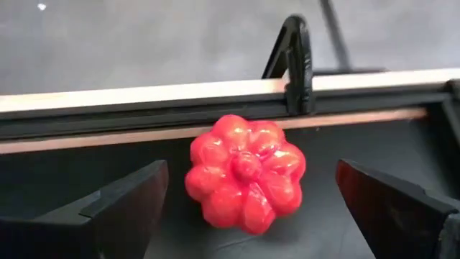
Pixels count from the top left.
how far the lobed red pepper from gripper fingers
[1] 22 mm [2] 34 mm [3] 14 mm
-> 2
